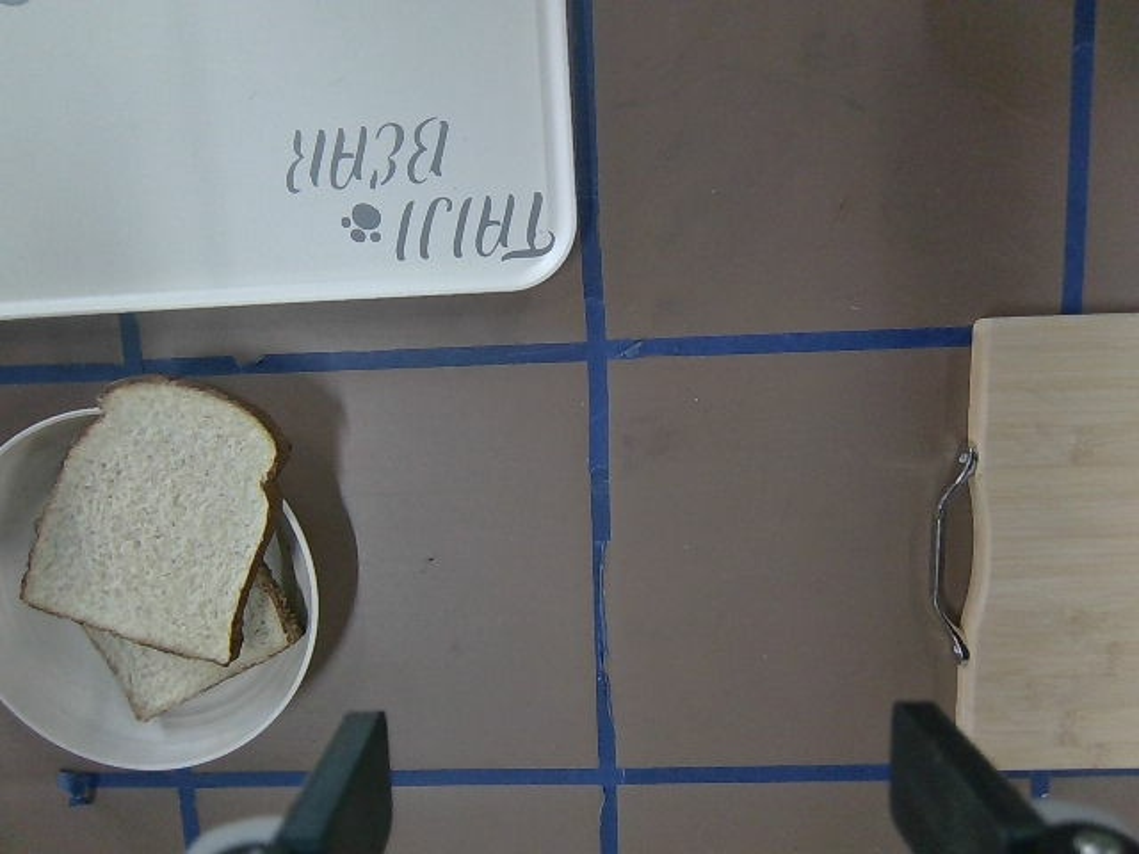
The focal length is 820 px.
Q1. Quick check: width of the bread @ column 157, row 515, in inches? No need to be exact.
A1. About 4 inches, judging by the image.

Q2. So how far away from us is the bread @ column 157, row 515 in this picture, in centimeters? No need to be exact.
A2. Depth: 40 centimeters.

